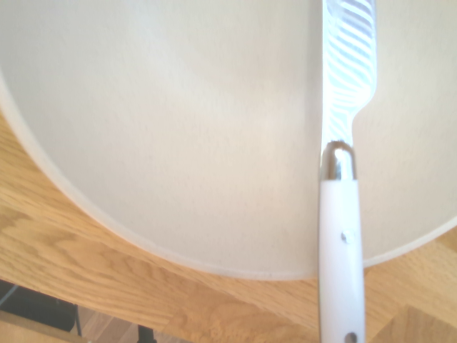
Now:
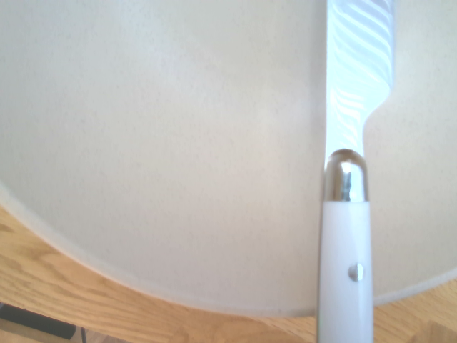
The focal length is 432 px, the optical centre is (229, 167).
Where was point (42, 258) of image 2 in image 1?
[57, 244]
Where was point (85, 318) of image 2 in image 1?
[93, 300]
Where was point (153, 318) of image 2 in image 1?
[155, 300]
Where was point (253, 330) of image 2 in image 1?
[245, 312]
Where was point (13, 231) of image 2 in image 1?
[31, 219]
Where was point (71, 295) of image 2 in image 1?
[82, 278]
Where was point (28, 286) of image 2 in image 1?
[43, 269]
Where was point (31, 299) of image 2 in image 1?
[45, 282]
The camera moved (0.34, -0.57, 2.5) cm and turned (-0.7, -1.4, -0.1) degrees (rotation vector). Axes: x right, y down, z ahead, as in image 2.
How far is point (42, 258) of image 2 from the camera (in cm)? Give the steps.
In image 1: (57, 244)
Lens distortion: small
Corrected for the turn = (57, 244) rotated by (0.7, 1.4, 0.1) degrees = (69, 238)
Disparity in x = 69 - 42 = 27 px
Pixels from centre = 69 - 229 = -160 px
Depth = (focal length · move right - pixels from centre · move ahead) / disparity = (432 · 0.34 - (-160) · 2.5) / 27 = (146.88 - (-400)) / 27 = 546.88 / 27 = 20.3 cm
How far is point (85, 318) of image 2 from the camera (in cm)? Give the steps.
In image 1: (93, 300)
Lens distortion: small
Corrected for the turn = (93, 300) rotated by (0.7, 1.4, 0.1) degrees = (105, 293)
Disparity in y = 293 - 318 = -25 px
Pixels from centre = 293 - 167 = 126 px
Depth = (focal length · move down - pixels from centre · move ahead) / disparity = (432 · (-0.57) - 126 · 2.5) / (-25) = (-246.24 - 315) / (-25) = -561.24 / (-25) = 22.4 cm
